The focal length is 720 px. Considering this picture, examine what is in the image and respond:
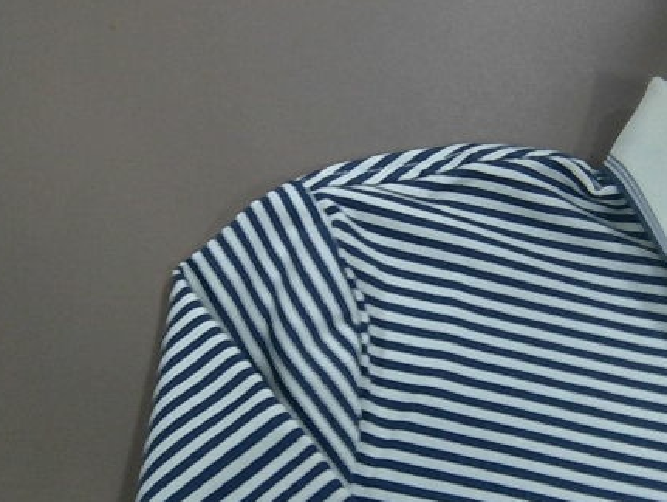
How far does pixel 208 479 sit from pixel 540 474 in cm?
10.5

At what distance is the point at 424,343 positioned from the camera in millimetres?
237

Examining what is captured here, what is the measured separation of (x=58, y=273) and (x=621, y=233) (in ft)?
0.637

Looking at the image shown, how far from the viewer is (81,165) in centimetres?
23.9

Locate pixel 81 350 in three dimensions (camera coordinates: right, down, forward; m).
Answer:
(-0.078, 0.031, 0.219)

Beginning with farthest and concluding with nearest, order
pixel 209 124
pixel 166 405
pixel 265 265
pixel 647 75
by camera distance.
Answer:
pixel 647 75
pixel 209 124
pixel 265 265
pixel 166 405

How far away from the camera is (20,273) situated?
223 millimetres

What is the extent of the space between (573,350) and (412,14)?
138 millimetres

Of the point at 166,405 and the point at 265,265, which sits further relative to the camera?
the point at 265,265

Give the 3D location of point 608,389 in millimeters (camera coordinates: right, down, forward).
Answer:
(92, 46, 242)

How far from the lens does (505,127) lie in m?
0.273

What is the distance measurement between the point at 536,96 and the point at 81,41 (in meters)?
0.168

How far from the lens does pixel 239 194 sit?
24.5cm

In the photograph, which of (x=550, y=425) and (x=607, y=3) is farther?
(x=607, y=3)

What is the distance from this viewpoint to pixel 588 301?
0.832 ft

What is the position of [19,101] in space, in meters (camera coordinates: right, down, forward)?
(-0.106, -0.051, 0.243)

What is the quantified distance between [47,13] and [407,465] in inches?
7.79

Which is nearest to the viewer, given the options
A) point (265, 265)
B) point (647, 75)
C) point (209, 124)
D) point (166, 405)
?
point (166, 405)

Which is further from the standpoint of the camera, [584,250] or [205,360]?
[584,250]

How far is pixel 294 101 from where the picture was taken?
261mm

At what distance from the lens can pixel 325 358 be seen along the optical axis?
22.1 centimetres

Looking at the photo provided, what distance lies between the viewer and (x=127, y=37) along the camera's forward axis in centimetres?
25.8

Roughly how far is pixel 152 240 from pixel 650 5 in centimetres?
22.1
